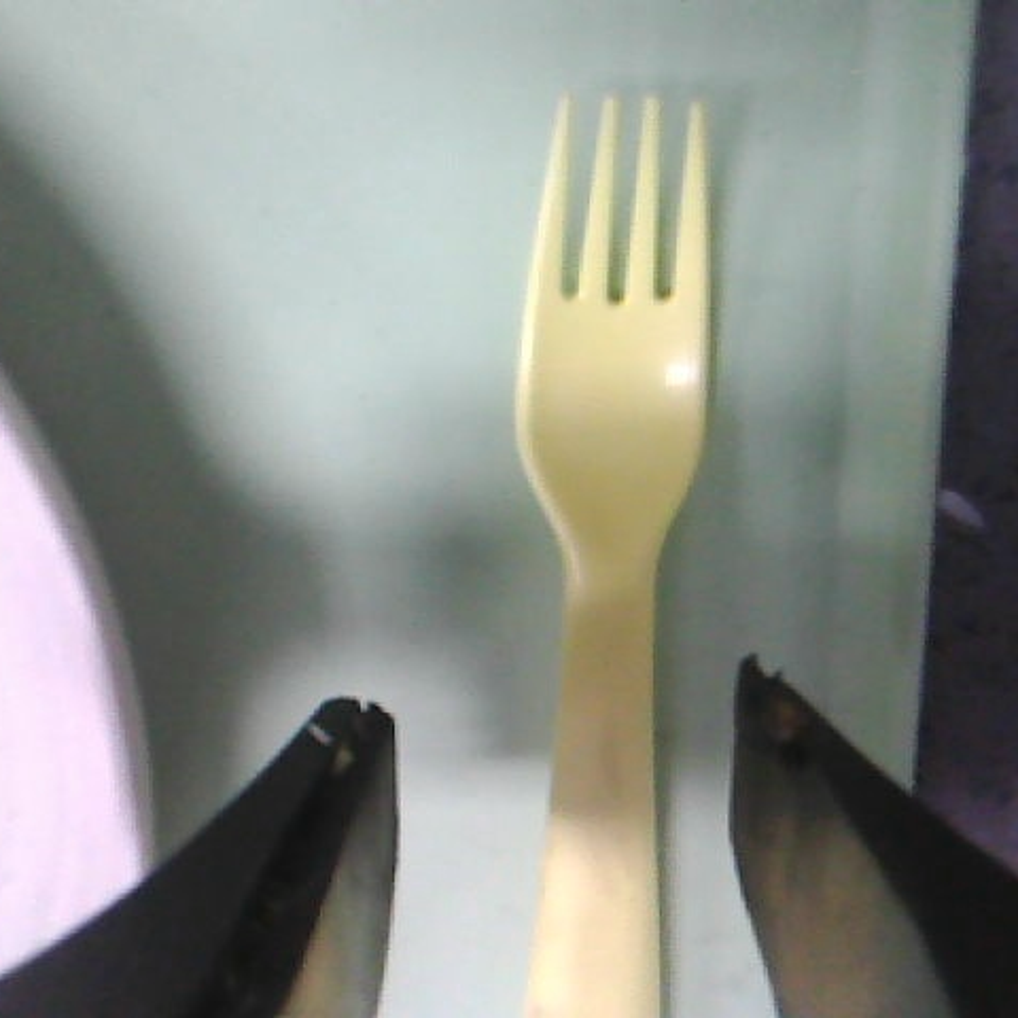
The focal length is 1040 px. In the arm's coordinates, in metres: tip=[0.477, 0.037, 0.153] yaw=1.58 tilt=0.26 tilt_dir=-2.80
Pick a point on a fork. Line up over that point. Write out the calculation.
Fork: pixel (613, 361)
Spot straight below the gripper: (582, 682)
Gap right in the picture ≈ 0.004 m
Gap up in the picture ≈ 0.045 m
Picture right, in the arm's axes = (cos(yaw), sin(yaw)) = (cos(1.58), sin(1.58)) = (-0.009, 1.000)
Picture up, in the arm's axes = (-sin(yaw), cos(yaw)) = (-1.000, -0.009)
Move = gap right × picture right + gap up × picture up = 0.004 × (-0.009, 1.000) + 0.045 × (-1.000, -0.009) = (-0.045, 0.004) m
Goal = tip + move = (0.477, 0.037) + (-0.045, 0.004) = (0.432, 0.041) m
Distance to move = √((-0.045)² + 0.004²) = 0.045 m
Lined up to begin with (within 0.02 m)? 0.045 ≥ 0.02, so no
